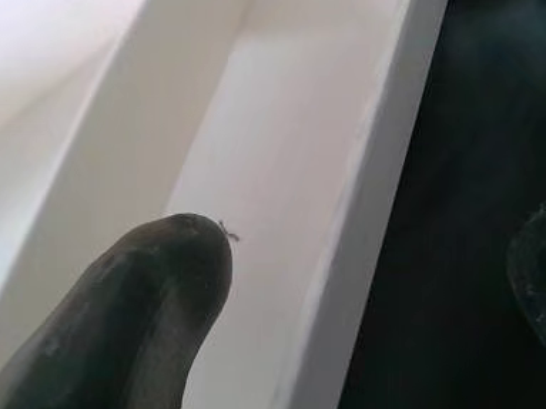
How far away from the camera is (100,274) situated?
0.234ft

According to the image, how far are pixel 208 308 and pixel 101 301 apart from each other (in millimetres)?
24

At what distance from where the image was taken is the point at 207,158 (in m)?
0.201

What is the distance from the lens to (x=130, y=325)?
2.75 inches

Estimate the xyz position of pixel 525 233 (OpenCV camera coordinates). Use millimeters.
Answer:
(42, 5, 91)

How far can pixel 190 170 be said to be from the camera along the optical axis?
0.655ft

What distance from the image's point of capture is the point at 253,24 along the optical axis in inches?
8.91

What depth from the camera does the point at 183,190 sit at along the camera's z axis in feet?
0.636

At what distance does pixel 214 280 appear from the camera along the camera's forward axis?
0.092 m

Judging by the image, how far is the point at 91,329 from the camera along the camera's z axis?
2.60 inches

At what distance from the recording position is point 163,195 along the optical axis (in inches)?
7.37

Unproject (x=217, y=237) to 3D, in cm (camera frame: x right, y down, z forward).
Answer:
(-0.9, 0.5, 9.6)

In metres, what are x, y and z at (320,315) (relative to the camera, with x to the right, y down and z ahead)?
(0.007, 0.016, 0.085)
